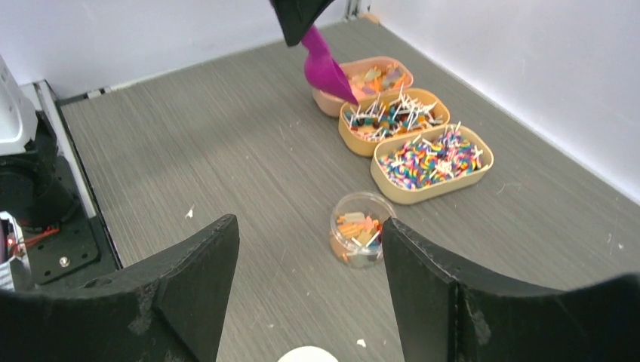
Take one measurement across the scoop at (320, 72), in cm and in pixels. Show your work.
Physical span ≈ 4.4 cm
Edges: (307, 81), (337, 63)
Span in pixels = √((337 − 307)² + (81 − 63)²) = 35 px
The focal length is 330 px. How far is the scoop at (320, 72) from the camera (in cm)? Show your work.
Distance = focal length × physical span ÷ span in pixels = 330 × 4.4 ÷ 35 = 41.5 cm
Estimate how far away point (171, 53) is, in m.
0.692
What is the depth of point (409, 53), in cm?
74.9
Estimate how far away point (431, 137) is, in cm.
54.1
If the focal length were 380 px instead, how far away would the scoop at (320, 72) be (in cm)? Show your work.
Distance = focal length × physical span ÷ span in pixels = 380 × 4.4 ÷ 35 = 47.8 cm
